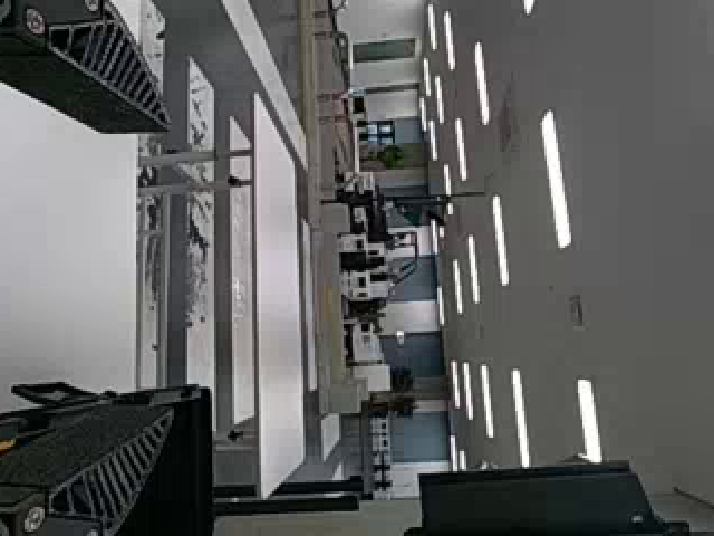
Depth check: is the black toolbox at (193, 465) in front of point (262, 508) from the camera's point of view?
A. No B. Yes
B
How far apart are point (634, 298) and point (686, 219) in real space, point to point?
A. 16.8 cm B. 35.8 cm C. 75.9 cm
C
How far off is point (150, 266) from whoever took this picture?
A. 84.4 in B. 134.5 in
A
